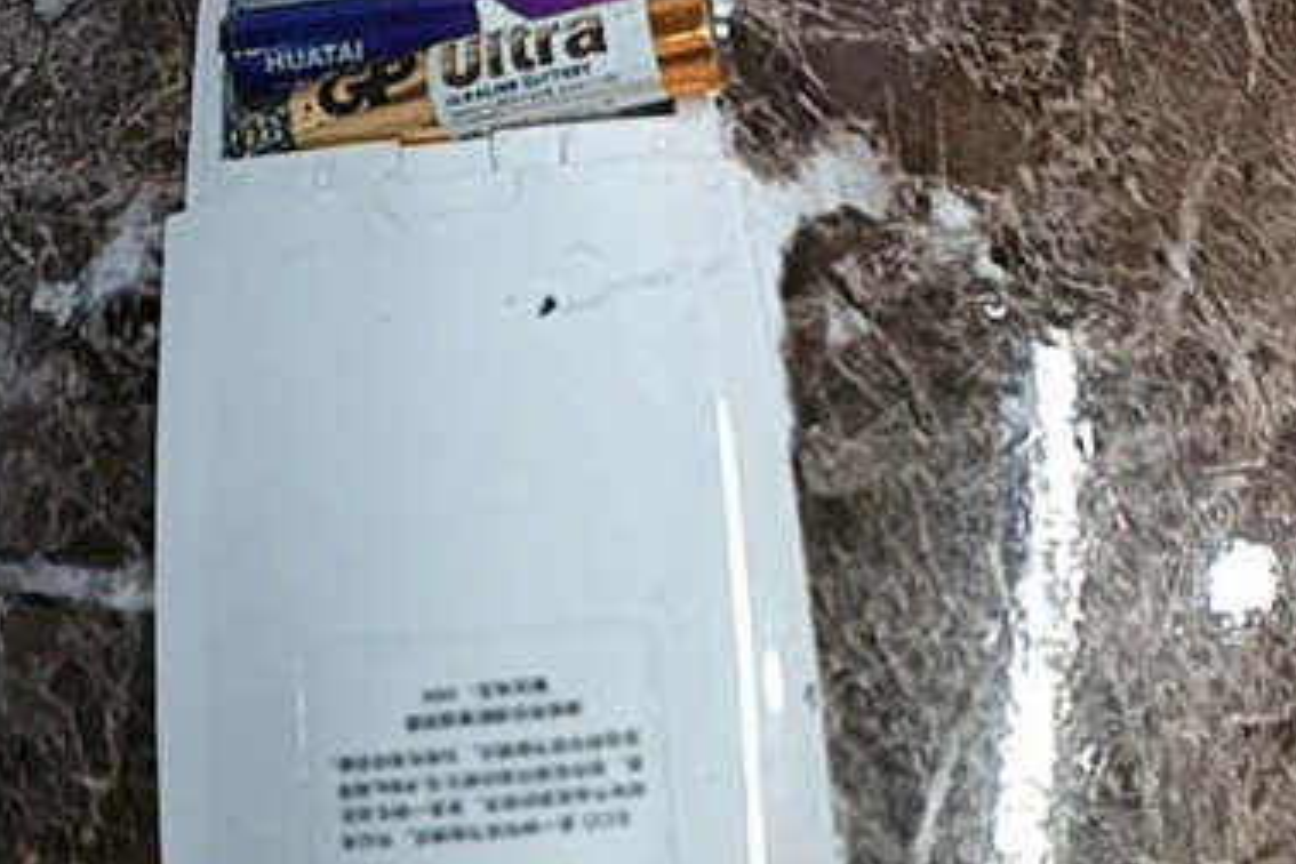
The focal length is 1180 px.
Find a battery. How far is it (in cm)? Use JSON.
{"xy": [646, 49], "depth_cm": 10.5}
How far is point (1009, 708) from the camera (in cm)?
10.3
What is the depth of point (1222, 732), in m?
0.100
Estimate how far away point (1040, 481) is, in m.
0.109
